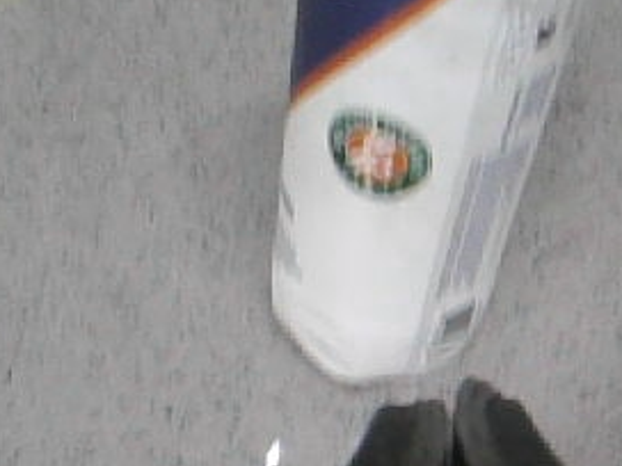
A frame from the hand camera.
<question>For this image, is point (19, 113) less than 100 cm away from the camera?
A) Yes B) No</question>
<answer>A</answer>
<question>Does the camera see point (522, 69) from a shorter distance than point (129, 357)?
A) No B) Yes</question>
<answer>B</answer>
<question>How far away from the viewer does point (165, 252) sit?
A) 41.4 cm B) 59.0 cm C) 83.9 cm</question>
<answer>A</answer>
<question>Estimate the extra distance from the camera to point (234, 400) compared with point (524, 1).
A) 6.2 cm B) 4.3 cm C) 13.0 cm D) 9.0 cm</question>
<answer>C</answer>
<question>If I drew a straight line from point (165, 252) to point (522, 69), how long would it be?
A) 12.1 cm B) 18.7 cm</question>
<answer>B</answer>
